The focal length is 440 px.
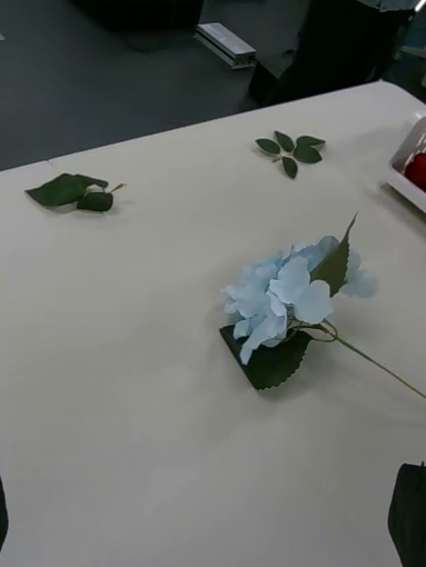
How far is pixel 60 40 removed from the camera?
2.241m

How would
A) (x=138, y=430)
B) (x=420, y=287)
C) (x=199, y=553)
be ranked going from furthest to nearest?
(x=420, y=287) → (x=138, y=430) → (x=199, y=553)

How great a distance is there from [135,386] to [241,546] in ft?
0.514

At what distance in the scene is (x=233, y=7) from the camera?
123.67 inches

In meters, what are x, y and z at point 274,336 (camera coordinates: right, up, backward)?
(0.052, -0.045, -0.380)

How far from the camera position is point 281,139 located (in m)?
0.741

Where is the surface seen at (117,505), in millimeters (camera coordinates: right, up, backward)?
(-75, -173, -344)

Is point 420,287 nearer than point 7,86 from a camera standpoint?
Yes

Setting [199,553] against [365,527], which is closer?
[199,553]

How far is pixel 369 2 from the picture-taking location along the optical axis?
1146 millimetres

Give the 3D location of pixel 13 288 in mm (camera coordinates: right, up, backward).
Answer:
(-200, -5, -432)

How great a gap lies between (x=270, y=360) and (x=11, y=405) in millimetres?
235

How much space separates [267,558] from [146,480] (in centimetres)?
11.2

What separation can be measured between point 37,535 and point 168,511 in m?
0.098

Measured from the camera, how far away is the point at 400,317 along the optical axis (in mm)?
558

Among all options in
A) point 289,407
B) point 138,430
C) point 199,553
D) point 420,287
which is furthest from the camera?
point 420,287

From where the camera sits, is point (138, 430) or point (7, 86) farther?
point (7, 86)

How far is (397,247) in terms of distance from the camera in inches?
25.43

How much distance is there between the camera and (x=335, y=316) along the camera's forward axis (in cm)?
52.9

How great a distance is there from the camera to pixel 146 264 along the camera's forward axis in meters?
0.497

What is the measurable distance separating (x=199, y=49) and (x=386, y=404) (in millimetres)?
2648

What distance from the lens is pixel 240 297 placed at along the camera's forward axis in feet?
1.372

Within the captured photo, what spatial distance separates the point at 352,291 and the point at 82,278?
0.285 metres
